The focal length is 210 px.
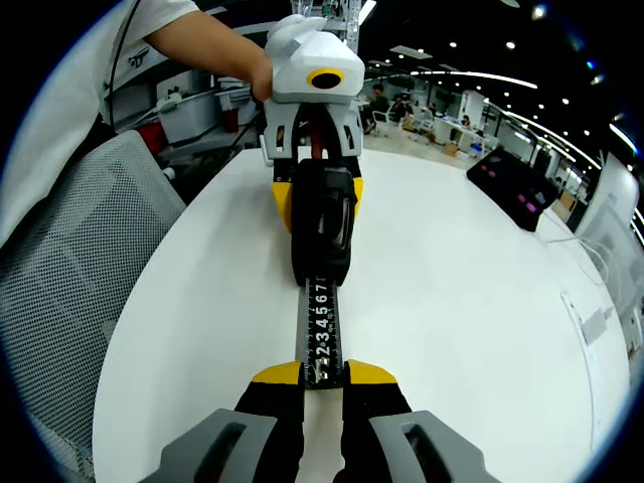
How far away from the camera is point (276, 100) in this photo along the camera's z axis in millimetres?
160

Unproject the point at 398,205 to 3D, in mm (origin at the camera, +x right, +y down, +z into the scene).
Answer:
(109, -72, 294)

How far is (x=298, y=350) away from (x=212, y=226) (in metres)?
0.190

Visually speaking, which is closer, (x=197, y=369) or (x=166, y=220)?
(x=197, y=369)

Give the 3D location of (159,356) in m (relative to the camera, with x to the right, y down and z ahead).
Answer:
(-0.132, 0.082, 0.119)

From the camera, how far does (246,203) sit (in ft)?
0.929

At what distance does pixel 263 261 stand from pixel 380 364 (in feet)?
0.461

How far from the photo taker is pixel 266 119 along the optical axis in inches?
6.96

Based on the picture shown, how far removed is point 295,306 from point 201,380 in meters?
0.096

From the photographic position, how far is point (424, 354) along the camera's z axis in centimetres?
13.7

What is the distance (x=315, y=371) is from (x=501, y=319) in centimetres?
19.2

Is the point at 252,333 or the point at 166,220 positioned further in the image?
the point at 166,220

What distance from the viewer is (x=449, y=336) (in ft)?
0.484

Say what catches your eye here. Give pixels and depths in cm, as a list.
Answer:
- flat dark blade (322, 333): 12.4 cm

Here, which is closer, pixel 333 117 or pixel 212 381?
pixel 212 381

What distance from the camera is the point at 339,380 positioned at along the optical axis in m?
0.102

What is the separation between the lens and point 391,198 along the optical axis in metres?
0.308

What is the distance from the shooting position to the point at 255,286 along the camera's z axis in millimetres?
179
